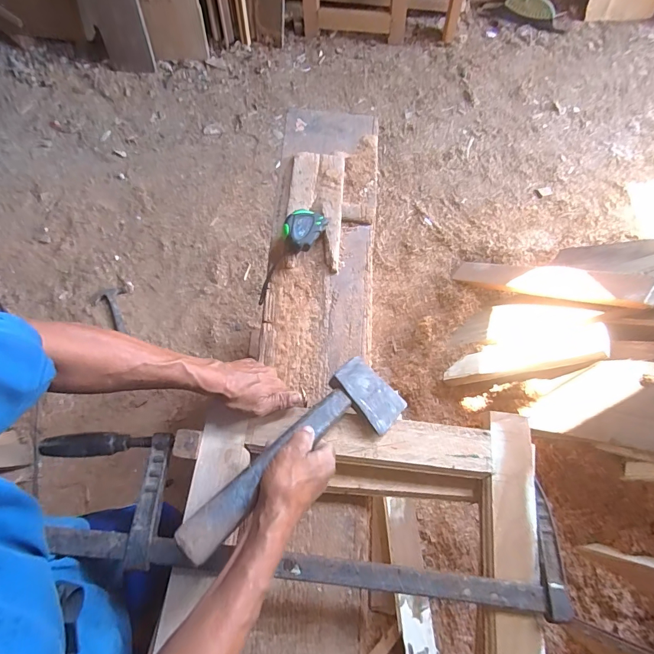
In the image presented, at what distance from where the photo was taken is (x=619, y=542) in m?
0.831

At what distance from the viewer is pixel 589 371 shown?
0.933m

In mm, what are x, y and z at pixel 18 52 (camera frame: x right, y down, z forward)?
(-1291, -1150, 1591)

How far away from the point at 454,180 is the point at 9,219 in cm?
174.1

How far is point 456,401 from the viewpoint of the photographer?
3.809ft

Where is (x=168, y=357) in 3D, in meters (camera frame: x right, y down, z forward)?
(-0.199, 0.038, 0.477)

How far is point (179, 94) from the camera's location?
1613 mm

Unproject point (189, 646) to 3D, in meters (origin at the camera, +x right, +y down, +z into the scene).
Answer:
(-0.117, 0.272, 0.325)

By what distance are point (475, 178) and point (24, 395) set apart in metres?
1.654

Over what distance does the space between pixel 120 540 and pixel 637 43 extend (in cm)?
269.5

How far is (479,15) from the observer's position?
1858mm

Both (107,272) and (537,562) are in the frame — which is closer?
(537,562)

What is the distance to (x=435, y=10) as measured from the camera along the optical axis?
178.4 centimetres

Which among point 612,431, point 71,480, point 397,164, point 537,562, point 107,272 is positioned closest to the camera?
point 537,562

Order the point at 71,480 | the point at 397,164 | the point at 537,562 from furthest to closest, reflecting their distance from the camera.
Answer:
the point at 397,164
the point at 71,480
the point at 537,562

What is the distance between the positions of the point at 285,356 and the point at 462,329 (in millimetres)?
790

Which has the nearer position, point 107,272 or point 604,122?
point 107,272

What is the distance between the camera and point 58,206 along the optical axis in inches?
57.30

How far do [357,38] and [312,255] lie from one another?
1.589m

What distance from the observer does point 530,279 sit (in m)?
1.165

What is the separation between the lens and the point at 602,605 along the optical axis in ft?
2.655

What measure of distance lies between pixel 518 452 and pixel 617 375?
20.10 inches
